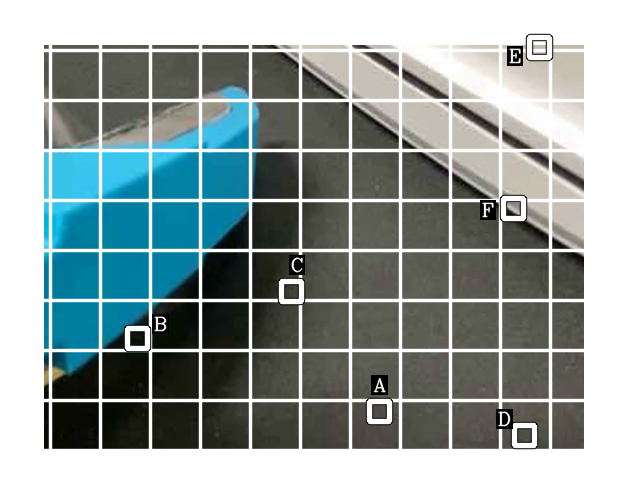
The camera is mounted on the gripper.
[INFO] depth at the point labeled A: 0.14m
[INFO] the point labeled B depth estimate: 0.16m
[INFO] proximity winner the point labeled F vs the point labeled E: the point labeled E
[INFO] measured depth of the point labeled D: 0.14m
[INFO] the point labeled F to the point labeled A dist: 0.06m
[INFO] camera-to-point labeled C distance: 0.17m
